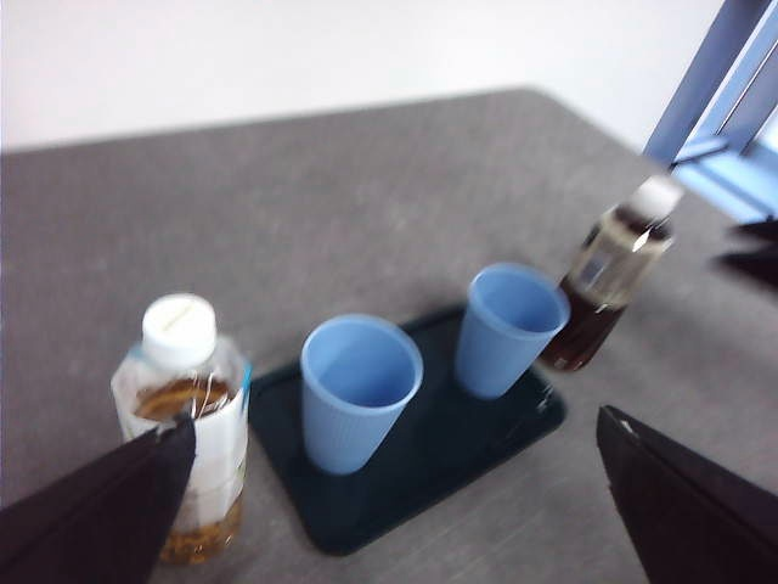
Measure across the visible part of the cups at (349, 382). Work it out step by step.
True size ≈ 11.9 cm
Edge pixels: (304, 448), (391, 323)
Size in pixels = √((391 - 304)² + (448 - 323)²) = 152 px
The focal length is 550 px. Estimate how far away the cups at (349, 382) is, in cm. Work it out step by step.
Depth = focal length × true size / size in pixels = 550 × 11.9 / 152 = 43.1 cm
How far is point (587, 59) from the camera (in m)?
1.23
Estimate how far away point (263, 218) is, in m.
0.64
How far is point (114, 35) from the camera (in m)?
0.61
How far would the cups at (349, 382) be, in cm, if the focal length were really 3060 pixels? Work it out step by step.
Depth = focal length × true size / size in pixels = 3060 × 11.9 / 152 = 239.6 cm
